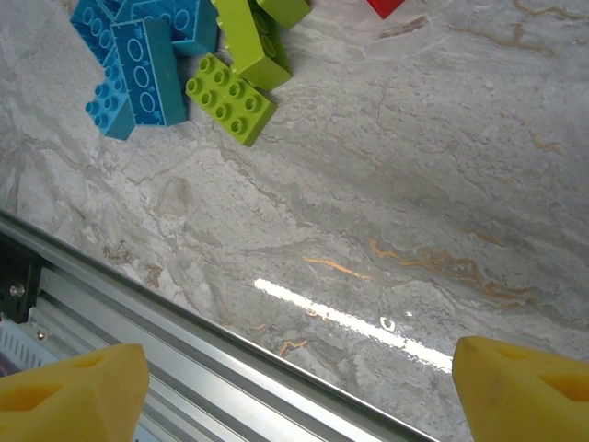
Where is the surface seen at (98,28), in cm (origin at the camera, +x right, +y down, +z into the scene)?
(-15.1, -14.8, 27.2)

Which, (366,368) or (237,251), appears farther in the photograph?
(237,251)

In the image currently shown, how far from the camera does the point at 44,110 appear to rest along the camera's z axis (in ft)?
1.127

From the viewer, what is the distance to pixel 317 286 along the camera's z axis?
0.207 m

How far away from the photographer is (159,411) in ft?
0.876

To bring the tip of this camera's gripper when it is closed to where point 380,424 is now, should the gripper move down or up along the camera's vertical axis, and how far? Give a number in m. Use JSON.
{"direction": "down", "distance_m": 0.073}

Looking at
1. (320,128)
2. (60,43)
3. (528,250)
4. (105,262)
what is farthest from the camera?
(60,43)

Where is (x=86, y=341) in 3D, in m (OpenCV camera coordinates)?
(-0.183, 0.104, 0.311)

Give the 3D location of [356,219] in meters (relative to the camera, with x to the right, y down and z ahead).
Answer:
(0.033, -0.001, 0.196)

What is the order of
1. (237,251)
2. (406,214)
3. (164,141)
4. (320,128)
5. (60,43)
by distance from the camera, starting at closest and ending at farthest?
(406,214)
(320,128)
(237,251)
(164,141)
(60,43)

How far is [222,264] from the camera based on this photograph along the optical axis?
0.786 ft

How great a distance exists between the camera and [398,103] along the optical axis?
0.609 ft

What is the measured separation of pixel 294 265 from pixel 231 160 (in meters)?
0.082

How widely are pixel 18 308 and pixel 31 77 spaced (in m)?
0.227

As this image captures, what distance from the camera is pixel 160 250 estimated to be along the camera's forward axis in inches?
10.53

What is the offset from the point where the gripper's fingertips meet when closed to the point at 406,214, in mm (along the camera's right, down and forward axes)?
(55, -39, 90)

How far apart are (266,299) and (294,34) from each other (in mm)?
162

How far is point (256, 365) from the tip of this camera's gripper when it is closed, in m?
0.148

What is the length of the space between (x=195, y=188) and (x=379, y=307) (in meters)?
0.147

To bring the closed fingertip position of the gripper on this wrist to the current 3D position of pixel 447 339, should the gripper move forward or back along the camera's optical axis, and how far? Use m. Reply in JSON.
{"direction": "forward", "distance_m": 0.081}

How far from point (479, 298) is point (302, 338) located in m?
0.099

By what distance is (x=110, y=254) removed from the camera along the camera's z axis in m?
0.295

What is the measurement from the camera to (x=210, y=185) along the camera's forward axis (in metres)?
0.245

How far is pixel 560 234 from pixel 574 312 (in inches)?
1.31

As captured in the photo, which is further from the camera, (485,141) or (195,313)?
(195,313)

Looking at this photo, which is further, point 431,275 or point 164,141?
point 164,141

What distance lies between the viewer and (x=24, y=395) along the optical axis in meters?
0.071
